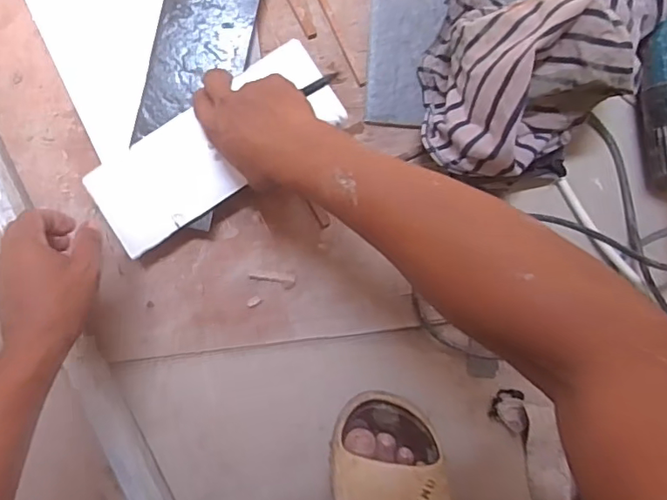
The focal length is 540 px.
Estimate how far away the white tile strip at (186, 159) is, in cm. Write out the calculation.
Edge pixels: (104, 219), (323, 74)
Actual span ≈ 25.5 cm
Span in the image = √((323 − 104)² + (219 − 74)²) = 263 px
Depth = focal length × actual span ÷ span in the image = 540 × 25.5 ÷ 263 = 52.4 cm
